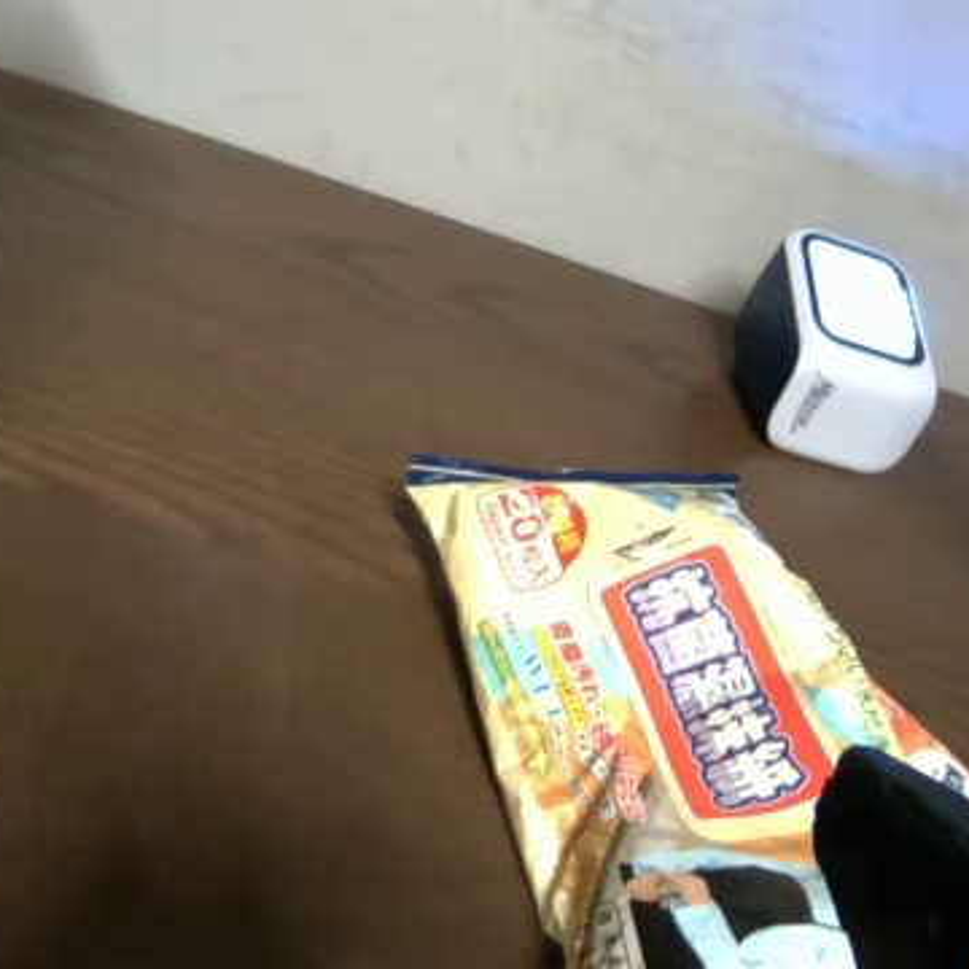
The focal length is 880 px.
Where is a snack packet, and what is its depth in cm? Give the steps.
Pixel: (679, 698)
Endpoints: (490, 755), (848, 645)
Size in pixels = sqrt((848 - 490)^2 + (755 - 645)^2) = 375 px
Physical size: about 11.1 cm
Distance from the camera = focal length * physical size / size in pixels = 880 * 11.1 / 375 = 26.0 cm
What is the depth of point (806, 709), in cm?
25.1
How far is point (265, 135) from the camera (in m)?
0.573
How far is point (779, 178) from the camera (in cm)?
56.2
